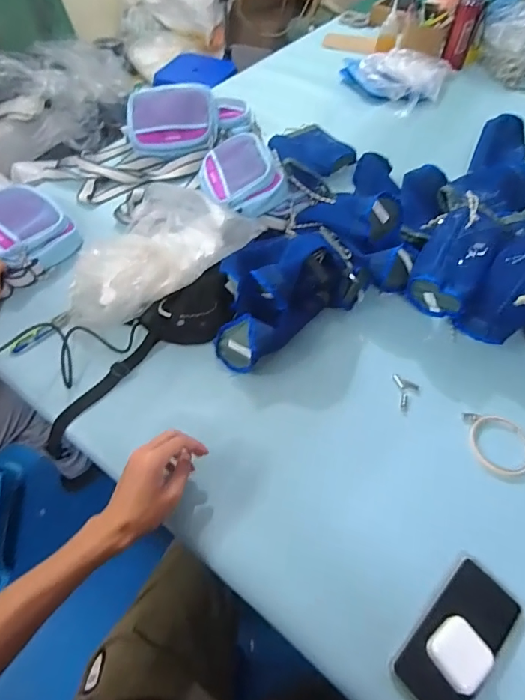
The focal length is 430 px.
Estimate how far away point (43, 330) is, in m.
0.75
